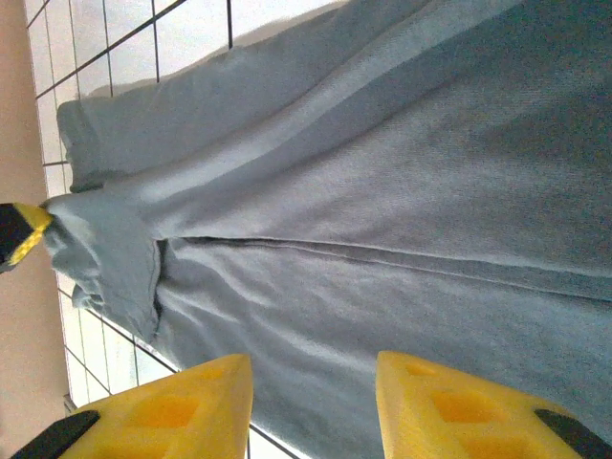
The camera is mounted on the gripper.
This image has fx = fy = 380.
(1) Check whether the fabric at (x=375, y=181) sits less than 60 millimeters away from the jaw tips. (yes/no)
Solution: no
